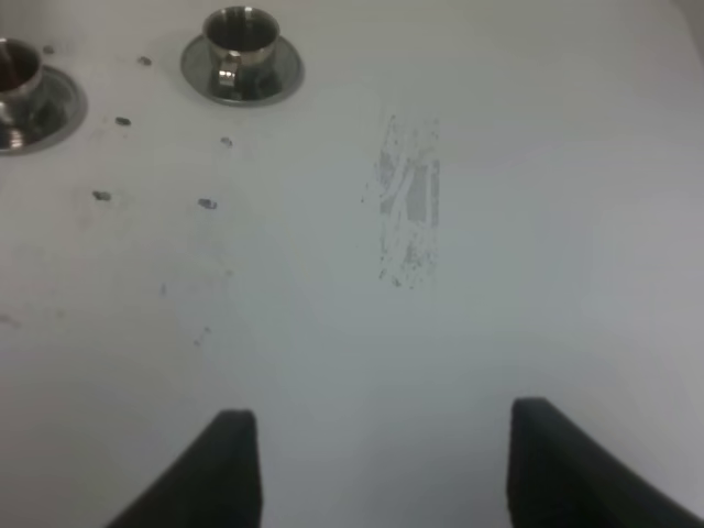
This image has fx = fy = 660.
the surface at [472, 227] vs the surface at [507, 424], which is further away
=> surface at [472, 227]
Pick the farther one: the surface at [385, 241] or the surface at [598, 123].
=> surface at [598, 123]
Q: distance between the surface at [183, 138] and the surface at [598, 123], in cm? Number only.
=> 35.0
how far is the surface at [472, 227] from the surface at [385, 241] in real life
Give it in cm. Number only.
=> 6.8
